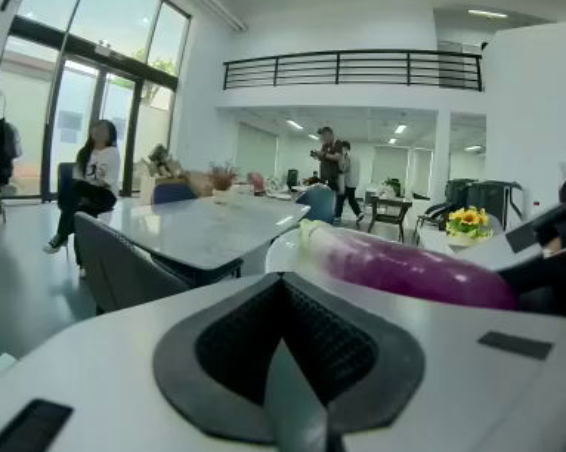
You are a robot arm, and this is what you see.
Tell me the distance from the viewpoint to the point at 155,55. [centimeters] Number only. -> 335.9
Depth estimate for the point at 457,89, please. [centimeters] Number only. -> 309.6
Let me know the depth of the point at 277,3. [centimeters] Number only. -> 374.1
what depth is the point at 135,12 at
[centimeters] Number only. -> 253.2
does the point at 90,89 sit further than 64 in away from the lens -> Yes.
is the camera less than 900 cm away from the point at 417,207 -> Yes.
